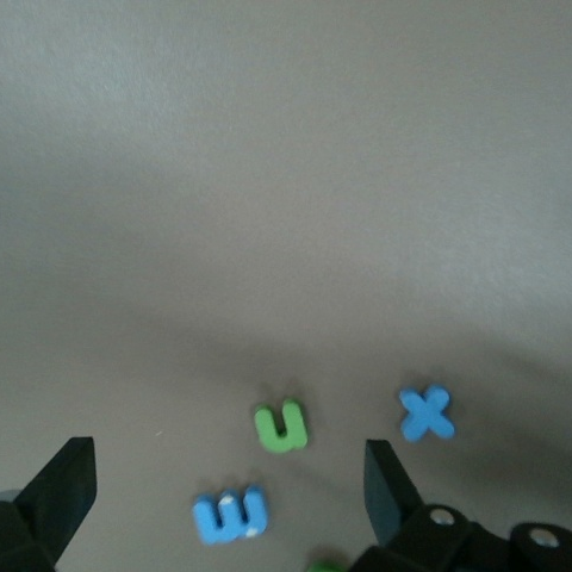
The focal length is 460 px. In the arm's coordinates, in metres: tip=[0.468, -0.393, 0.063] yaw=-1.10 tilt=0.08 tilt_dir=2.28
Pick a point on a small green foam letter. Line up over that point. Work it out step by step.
Small green foam letter: pixel (274, 441)
Spot straight below the gripper: (249, 398)
Offset right in the picture ~ 0.013 m
Offset up in the picture ~ -0.020 m
Picture right, in the arm's axes = (cos(yaw), sin(yaw)) = (cos(-1.10), sin(-1.10)) = (0.454, -0.891)
Picture up, in the arm's axes = (-sin(yaw), cos(yaw)) = (0.891, 0.454)
Move = offset right * picture right + offset up * picture up = 0.013 * (0.454, -0.891) + (-0.020) * (0.891, 0.454) = (-0.012, -0.021) m
Goal = tip + move = (0.468, -0.393) + (-0.012, -0.021) = (0.456, -0.414) m
Distance to move = sqrt((-0.012)**2 + (-0.021)**2) = 0.024 m
Lined up before moving (within 0.02 m)? 0.024 >= 0.02, so no
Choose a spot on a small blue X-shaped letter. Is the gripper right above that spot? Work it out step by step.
Small blue X-shaped letter: pixel (426, 416)
Spot straight below the gripper: (249, 398)
Offset right in the picture ~ 0.086 m
Offset up in the picture ~ -0.007 m
Picture right, in the arm's axes = (cos(yaw), sin(yaw)) = (cos(-1.10), sin(-1.10)) = (0.454, -0.891)
Picture up, in the arm's axes = (-sin(yaw), cos(yaw)) = (0.891, 0.454)
Move = offset right * picture right + offset up * picture up = 0.086 * (0.454, -0.891) + (-0.007) * (0.891, 0.454) = (0.033, -0.080) m
Goal = tip + move = (0.468, -0.393) + (0.033, -0.080) = (0.501, -0.473) m
Distance to move = sqrt(0.033**2 + (-0.080)**2) = 0.087 m
Lined up (within 0.02 m)? 0.087 >= 0.02, so no
